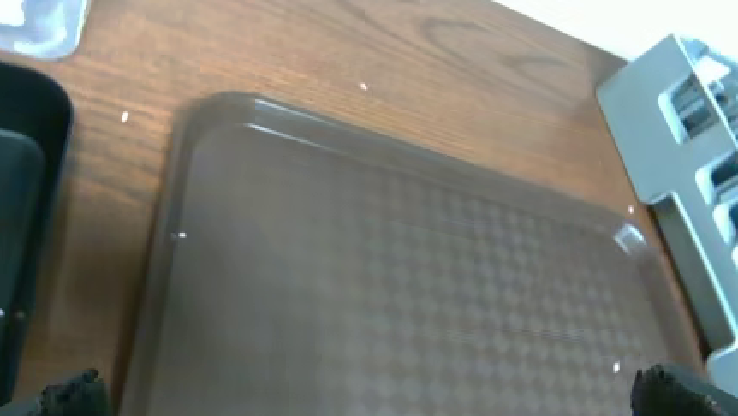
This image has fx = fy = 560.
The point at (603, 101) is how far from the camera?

61.7 centimeters.

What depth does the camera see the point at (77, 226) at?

27.1 centimeters.

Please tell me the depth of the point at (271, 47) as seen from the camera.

40.6 centimeters.

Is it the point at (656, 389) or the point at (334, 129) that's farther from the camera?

The point at (334, 129).

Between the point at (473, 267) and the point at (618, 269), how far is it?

16.2 centimeters.

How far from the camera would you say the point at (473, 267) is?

38.7 centimeters.

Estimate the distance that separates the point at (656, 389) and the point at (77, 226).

26.4 centimeters.

